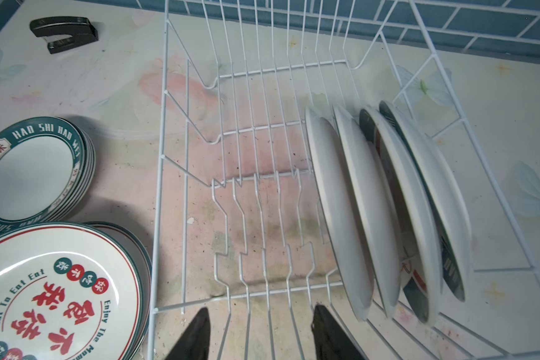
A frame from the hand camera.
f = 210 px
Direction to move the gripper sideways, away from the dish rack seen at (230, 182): right.
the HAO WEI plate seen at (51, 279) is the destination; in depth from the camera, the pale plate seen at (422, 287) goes farther
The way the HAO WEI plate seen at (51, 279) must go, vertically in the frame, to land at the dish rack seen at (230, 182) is up.
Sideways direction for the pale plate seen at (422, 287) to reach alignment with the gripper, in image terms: left.
